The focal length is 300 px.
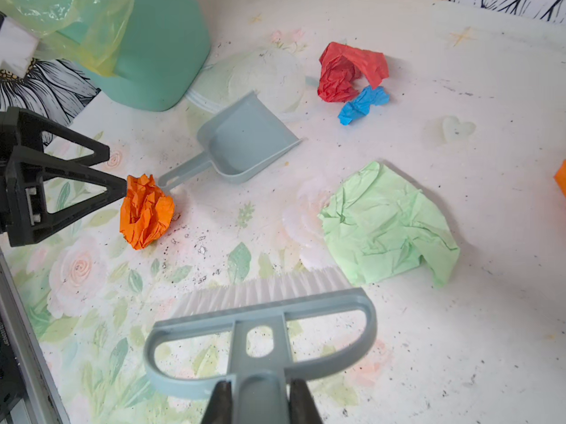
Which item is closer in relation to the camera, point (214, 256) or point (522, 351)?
point (522, 351)

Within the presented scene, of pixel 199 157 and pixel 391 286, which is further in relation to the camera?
pixel 199 157

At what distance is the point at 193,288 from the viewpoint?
1.165ft

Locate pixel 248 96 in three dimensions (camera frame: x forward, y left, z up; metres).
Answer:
(0.464, 0.055, 0.163)

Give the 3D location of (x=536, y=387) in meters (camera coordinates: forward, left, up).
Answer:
(0.245, -0.198, -0.129)

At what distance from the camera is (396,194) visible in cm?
32.0

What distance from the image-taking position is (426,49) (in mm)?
417

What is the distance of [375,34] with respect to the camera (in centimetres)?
45.3

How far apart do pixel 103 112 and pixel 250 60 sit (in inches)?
11.81

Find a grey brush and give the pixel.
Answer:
[259, 287]

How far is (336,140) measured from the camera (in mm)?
393

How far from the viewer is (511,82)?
364 mm

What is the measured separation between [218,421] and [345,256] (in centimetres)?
26.1

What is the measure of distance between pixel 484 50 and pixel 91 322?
23.18 inches

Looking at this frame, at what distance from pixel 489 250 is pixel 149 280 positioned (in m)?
0.38

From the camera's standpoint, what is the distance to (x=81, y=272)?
16.21 inches

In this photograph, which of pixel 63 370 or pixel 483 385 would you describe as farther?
pixel 63 370

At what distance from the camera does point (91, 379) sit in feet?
1.11
